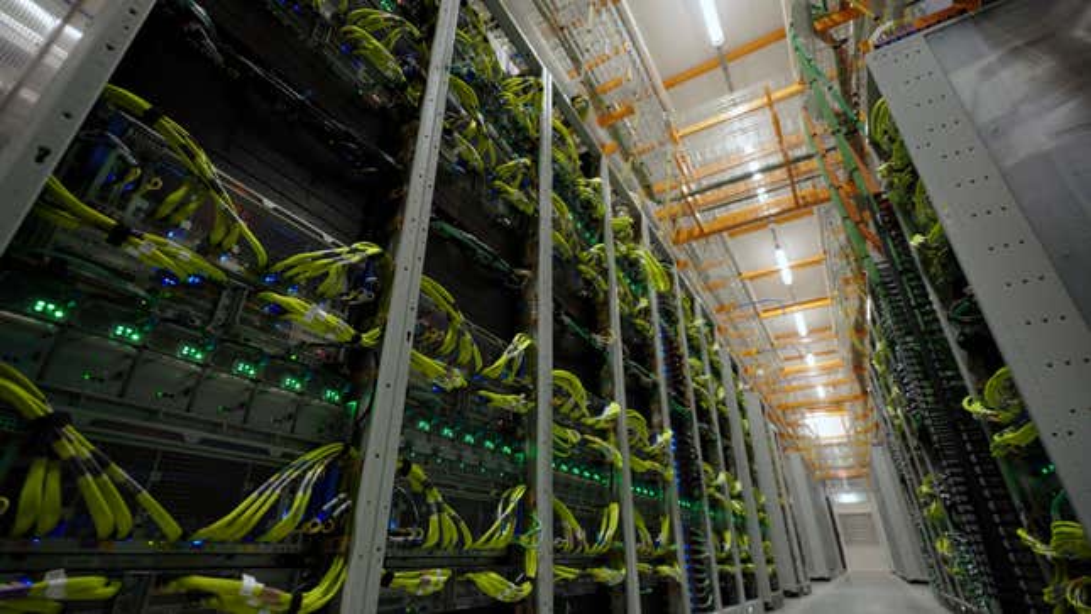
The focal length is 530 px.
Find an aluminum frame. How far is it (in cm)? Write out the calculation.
Location: (721, 467)
Edge pixels: (701, 335), (741, 603)
Span in pixels = √((741 − 701)² + (603 − 335)²) = 271 px
Actual span ≈ 205.0 cm
Distance from the camera = focal length × actual span / span in pixels = 530 × 205.0 / 271 = 400.9 cm
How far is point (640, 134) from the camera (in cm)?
572.8
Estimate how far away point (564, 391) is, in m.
2.682
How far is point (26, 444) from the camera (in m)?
1.501
